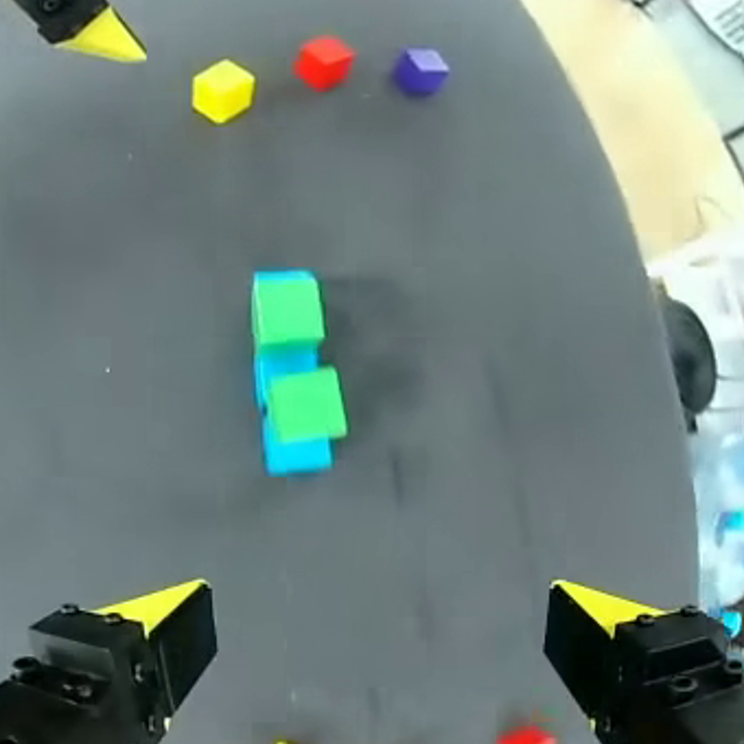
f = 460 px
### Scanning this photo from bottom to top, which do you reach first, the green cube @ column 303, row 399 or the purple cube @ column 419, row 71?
the green cube

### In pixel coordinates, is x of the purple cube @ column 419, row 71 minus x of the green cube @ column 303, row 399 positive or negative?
positive

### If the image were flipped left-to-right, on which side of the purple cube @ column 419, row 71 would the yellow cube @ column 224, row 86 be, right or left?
right

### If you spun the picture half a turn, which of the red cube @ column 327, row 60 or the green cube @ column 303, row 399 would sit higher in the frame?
the green cube

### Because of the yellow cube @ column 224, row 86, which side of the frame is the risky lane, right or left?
left

